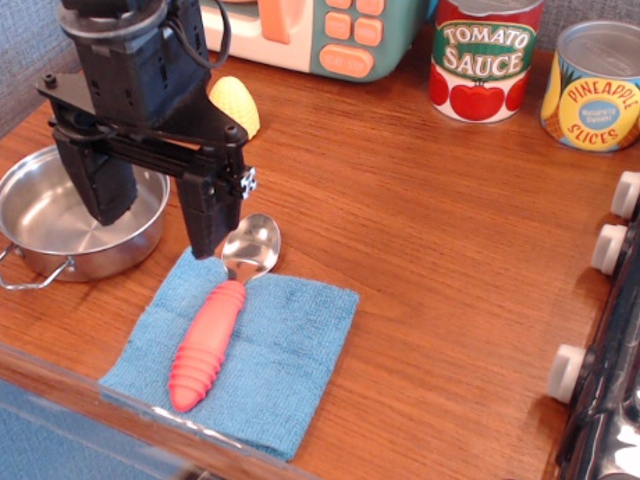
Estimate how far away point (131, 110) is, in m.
0.33
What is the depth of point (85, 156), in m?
0.37
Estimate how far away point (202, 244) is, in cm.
36.0
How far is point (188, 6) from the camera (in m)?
0.33
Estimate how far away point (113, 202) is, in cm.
39.4
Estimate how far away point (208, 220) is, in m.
0.35
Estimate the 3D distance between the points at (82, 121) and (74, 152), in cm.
1.4
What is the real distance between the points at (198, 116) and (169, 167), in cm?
2.8
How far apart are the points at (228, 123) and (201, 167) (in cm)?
2.1
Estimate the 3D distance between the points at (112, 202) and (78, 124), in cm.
4.4
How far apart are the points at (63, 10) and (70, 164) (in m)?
0.08
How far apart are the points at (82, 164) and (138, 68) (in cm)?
6.8
